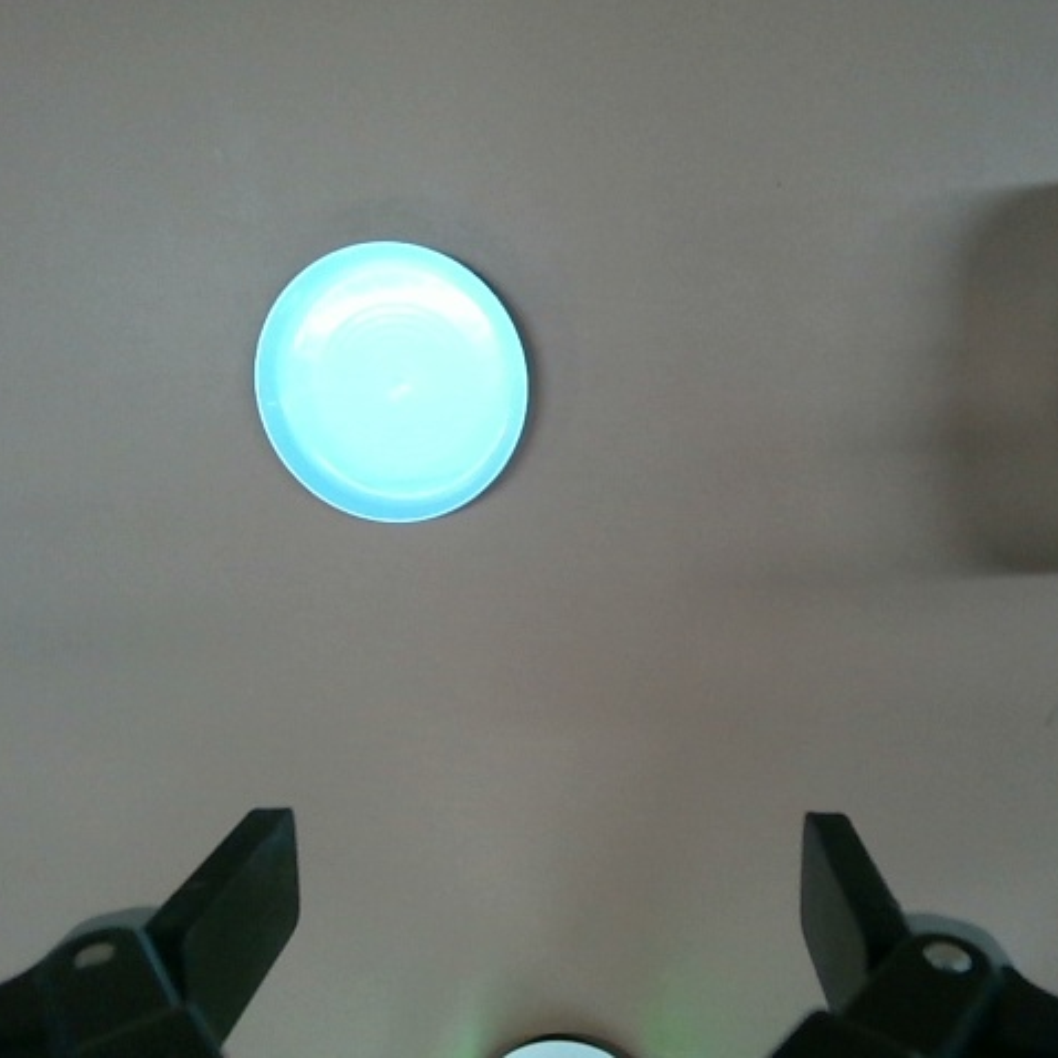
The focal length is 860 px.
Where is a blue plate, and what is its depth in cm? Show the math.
Position in the image: (390, 366)
Opposite edges: (391, 244), (391, 521)
Span in pixels = 521 - 244 = 277 px
True span ≈ 18.3 cm
Distance from the camera = focal length · true span / span in pixels = 860 · 18.3 / 277 = 56.8 cm
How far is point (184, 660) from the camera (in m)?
0.639
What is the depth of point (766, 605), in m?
0.608
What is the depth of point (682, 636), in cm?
61.6
